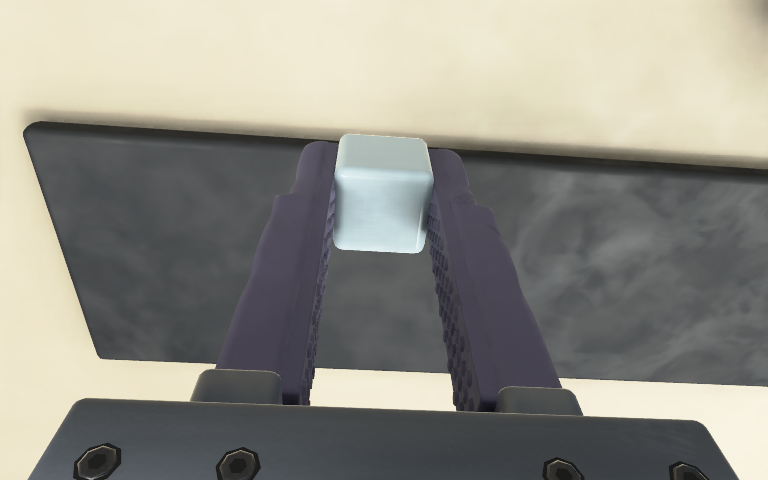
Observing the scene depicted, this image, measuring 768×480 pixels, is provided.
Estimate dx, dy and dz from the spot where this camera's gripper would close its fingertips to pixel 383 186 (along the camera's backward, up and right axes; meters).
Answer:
(0.028, -0.009, 0.001)

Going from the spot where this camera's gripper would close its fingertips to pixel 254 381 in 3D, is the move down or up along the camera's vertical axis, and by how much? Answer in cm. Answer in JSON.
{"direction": "down", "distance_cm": 4.5}

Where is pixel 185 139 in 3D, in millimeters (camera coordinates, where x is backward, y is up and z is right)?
(-290, 58, -115)

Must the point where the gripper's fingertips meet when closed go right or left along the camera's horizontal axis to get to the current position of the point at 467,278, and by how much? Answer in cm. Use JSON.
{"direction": "right", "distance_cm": 1.9}

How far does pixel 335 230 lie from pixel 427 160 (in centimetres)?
3.4

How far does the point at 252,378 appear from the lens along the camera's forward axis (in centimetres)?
7.5

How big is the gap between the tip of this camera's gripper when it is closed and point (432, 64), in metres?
0.14

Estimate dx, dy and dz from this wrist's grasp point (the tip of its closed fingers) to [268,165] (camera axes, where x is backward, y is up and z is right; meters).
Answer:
(-0.131, 0.021, -0.068)

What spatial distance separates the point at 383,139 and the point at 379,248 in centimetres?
3.4

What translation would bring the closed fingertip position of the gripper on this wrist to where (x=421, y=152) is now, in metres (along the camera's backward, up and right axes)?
(0.017, 0.002, 0.012)

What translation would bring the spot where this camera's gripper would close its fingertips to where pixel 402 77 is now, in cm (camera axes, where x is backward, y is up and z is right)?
(-12.1, 7.0, 1.2)

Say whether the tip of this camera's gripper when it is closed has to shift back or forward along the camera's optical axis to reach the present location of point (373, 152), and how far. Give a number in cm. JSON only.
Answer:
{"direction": "back", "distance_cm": 2.0}

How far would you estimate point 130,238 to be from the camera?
0.32 m

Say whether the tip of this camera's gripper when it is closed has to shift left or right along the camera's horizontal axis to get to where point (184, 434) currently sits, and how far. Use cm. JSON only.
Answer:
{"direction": "left", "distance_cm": 2.2}

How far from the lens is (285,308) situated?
0.09m

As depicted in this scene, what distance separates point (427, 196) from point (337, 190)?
25 millimetres

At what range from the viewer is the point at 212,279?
1.128ft

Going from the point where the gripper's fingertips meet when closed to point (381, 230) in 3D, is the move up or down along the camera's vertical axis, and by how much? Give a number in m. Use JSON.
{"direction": "down", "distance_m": 0.021}

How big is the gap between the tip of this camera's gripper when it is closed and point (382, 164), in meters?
0.03

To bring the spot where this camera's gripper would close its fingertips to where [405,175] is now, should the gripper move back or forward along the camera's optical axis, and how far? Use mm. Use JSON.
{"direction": "back", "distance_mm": 29}
